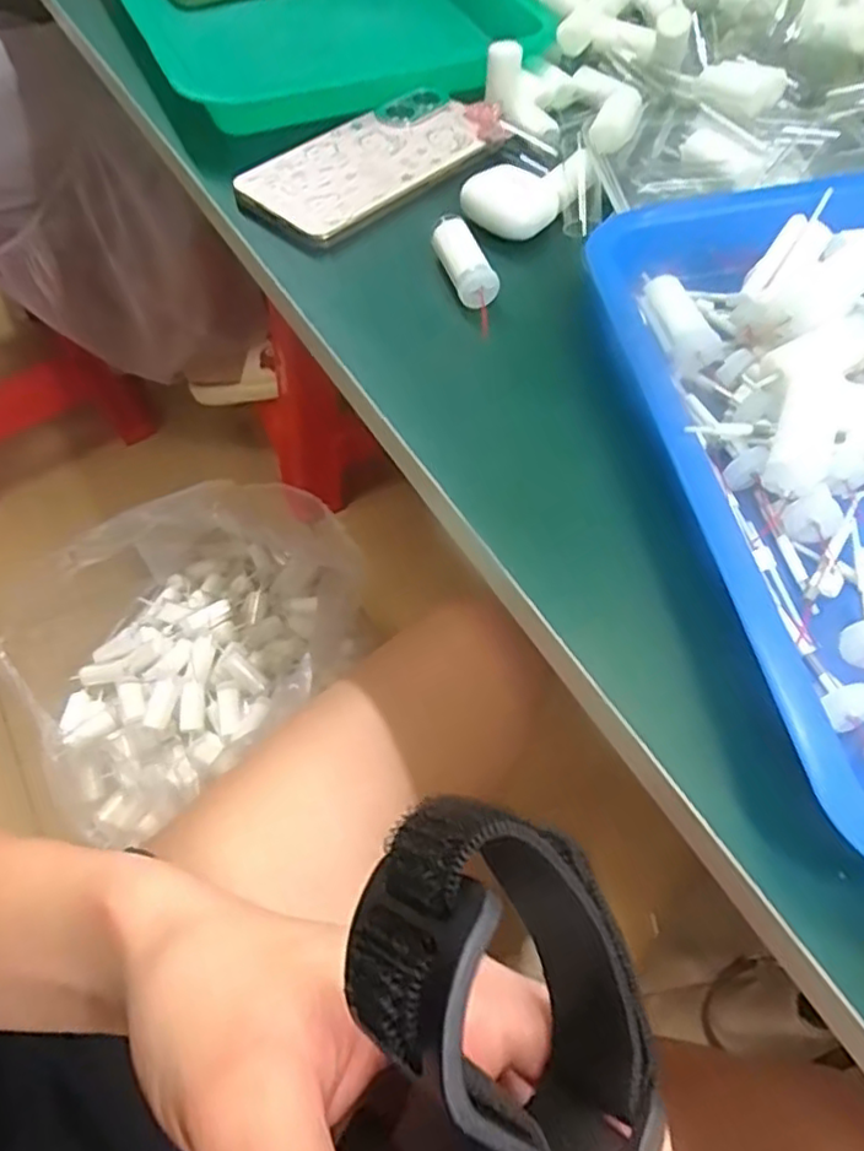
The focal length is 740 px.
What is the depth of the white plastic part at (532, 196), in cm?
41.3
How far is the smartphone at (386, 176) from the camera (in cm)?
44.2
